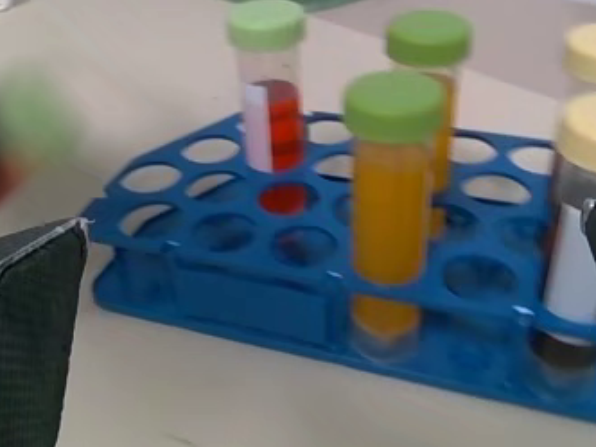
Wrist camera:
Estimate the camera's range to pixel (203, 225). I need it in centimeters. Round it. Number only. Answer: 30
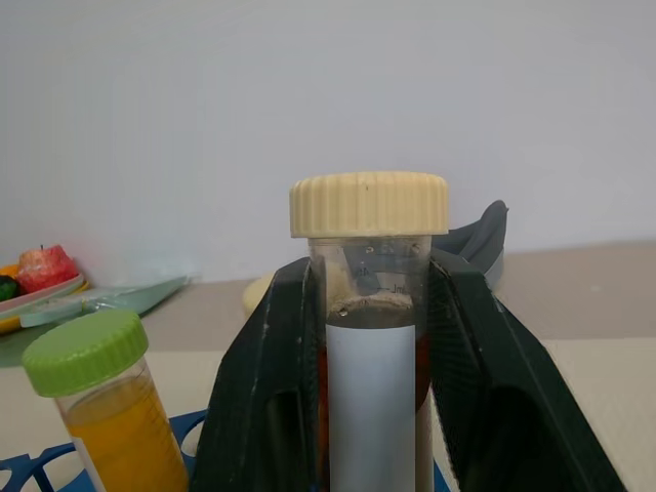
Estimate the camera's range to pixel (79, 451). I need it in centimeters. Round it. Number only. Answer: 12
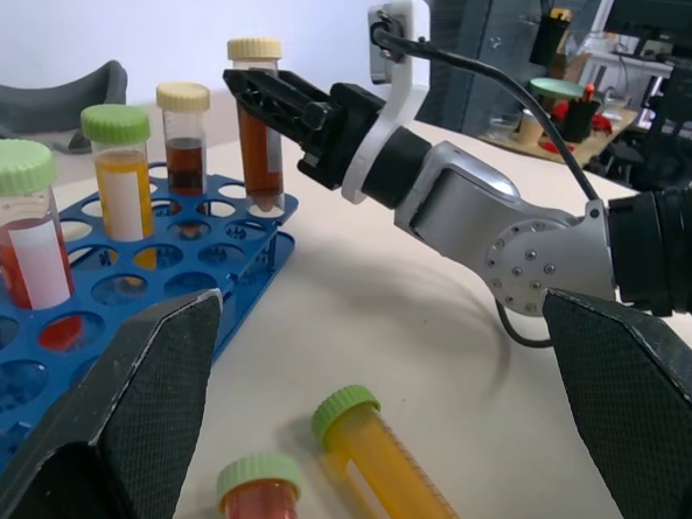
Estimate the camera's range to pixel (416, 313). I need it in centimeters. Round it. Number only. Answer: 32
